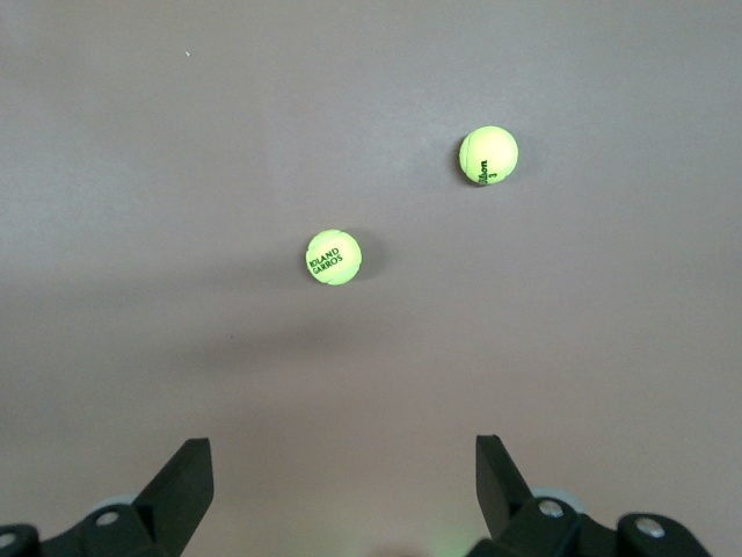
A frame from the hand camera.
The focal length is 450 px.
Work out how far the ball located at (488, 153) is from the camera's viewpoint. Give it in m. Around 0.514 m.
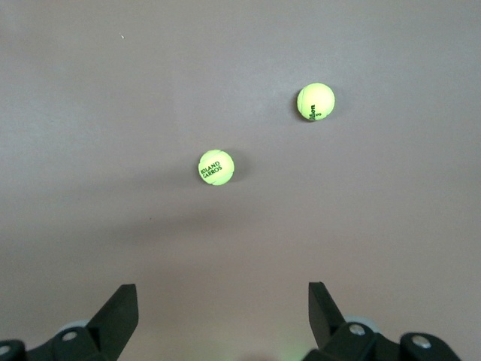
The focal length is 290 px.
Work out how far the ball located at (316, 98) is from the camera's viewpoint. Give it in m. Around 0.518 m.
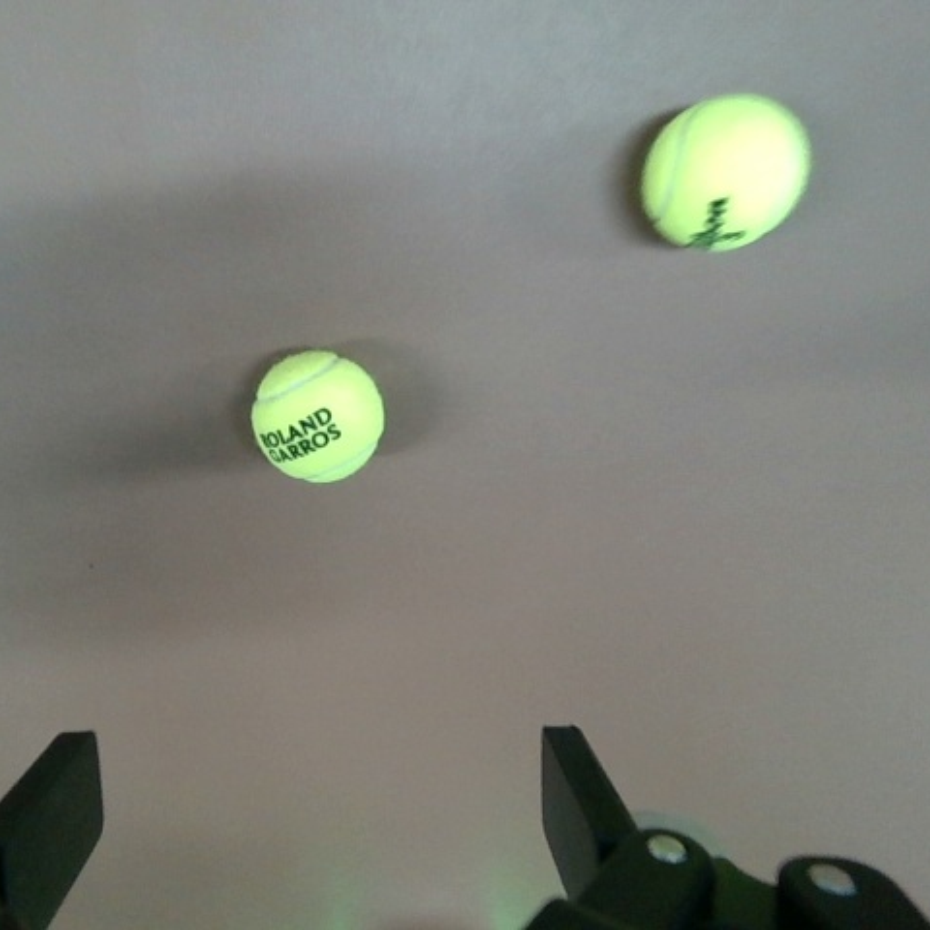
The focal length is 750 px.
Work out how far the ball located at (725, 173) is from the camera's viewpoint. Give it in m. Around 0.322 m.
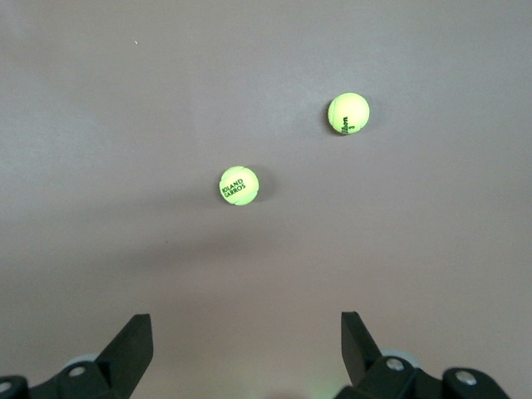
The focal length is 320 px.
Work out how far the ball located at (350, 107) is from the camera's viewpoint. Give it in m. Around 0.521 m.
